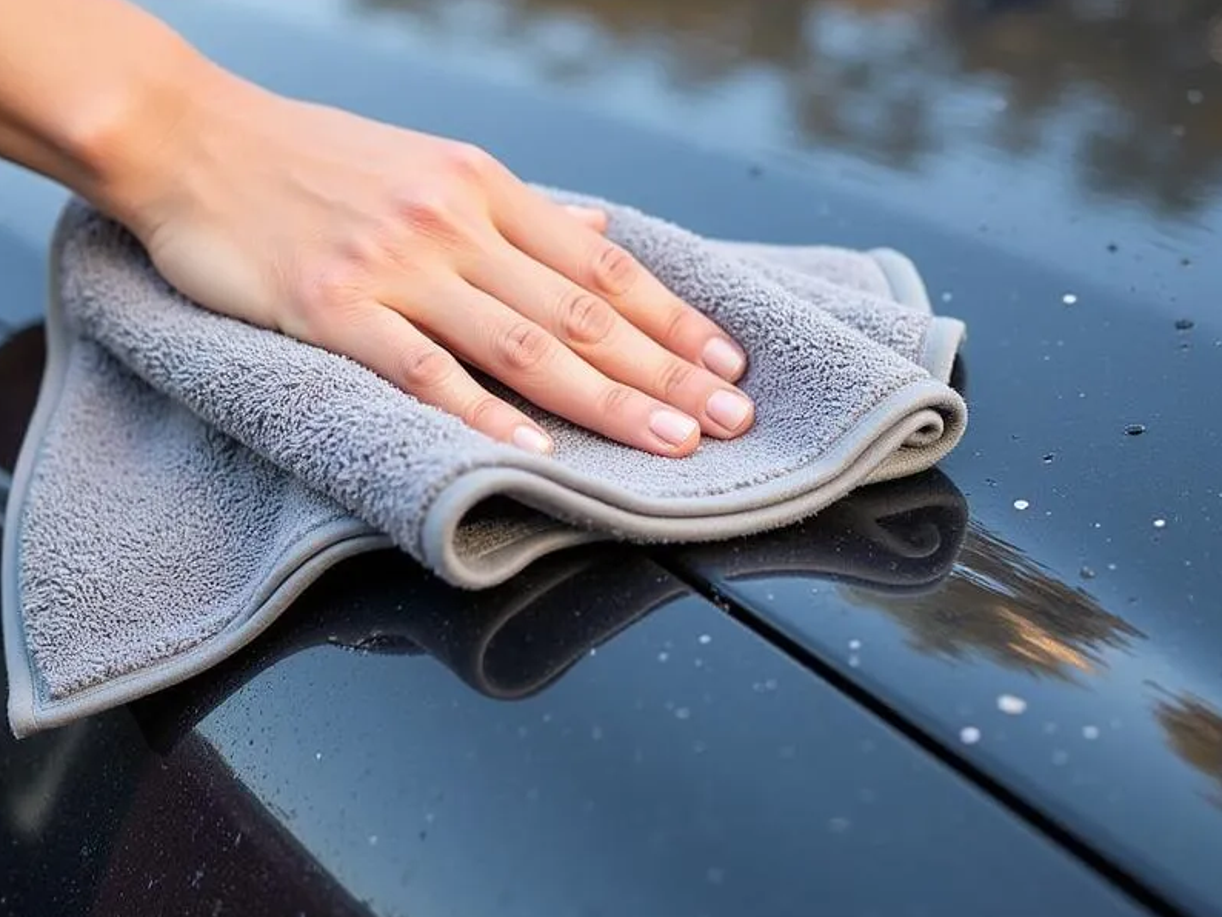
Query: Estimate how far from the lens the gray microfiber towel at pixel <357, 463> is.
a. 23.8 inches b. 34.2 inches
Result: b
